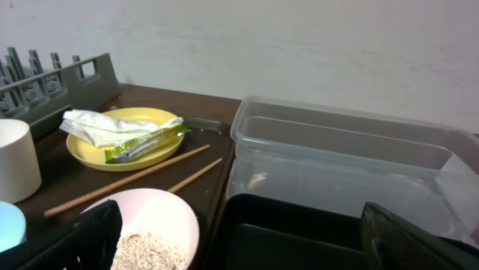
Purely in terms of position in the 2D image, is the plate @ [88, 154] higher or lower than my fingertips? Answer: higher
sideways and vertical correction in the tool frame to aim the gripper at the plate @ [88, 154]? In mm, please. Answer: 233 mm to the left, 114 mm down
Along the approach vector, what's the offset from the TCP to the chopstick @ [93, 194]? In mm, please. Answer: 172 mm
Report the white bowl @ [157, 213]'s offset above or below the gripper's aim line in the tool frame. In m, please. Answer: 0.114 m down
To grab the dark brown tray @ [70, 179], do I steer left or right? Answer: left
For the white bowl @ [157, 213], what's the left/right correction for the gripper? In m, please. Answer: 0.086 m to the left
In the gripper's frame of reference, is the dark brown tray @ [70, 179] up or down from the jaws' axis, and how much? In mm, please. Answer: 121 mm down
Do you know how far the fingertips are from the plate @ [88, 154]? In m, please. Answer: 0.364 m
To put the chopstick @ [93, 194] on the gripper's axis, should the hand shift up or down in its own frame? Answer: down
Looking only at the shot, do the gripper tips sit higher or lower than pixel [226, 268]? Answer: higher
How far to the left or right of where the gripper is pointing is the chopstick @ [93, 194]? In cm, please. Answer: 18.2 cm to the left
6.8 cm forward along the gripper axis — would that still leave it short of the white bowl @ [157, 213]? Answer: yes
